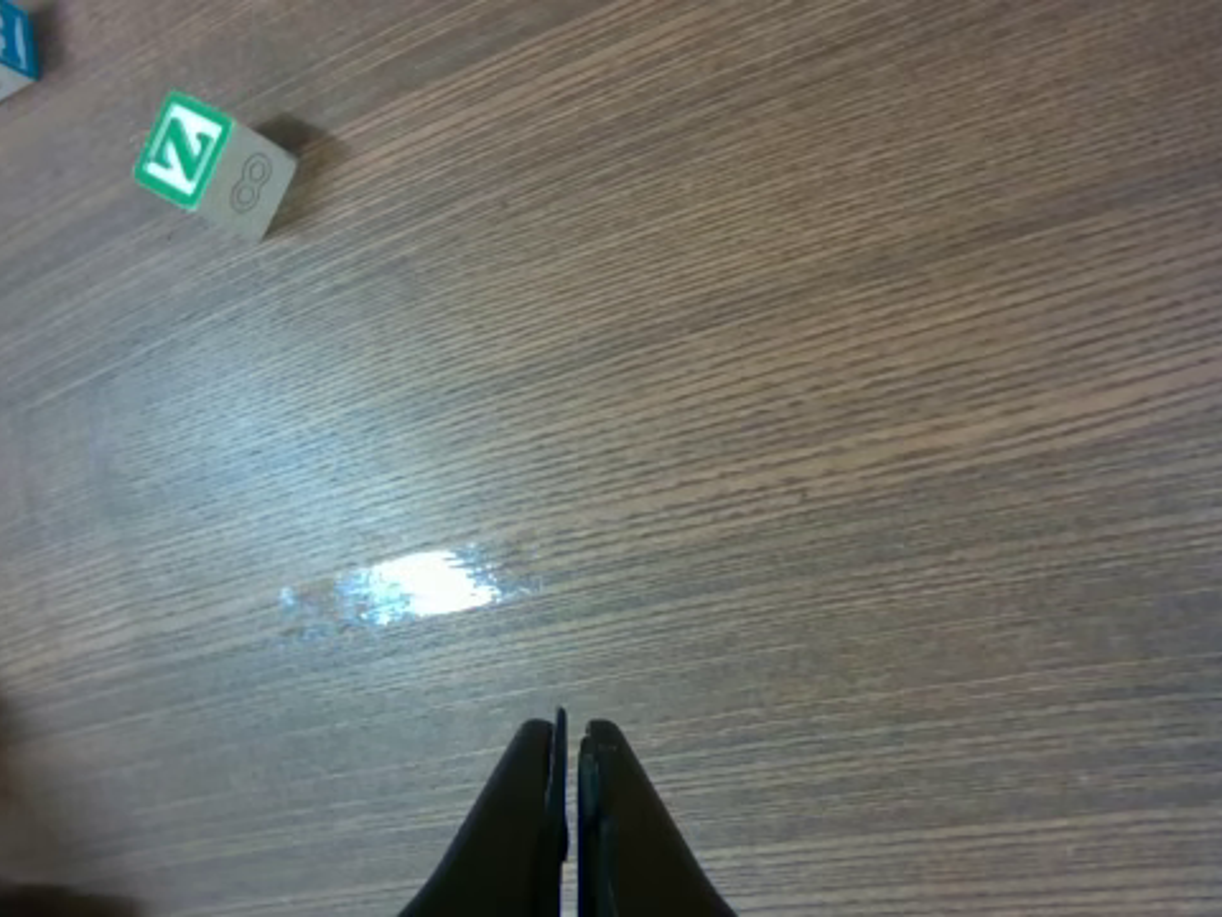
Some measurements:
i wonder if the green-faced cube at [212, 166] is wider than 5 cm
nope
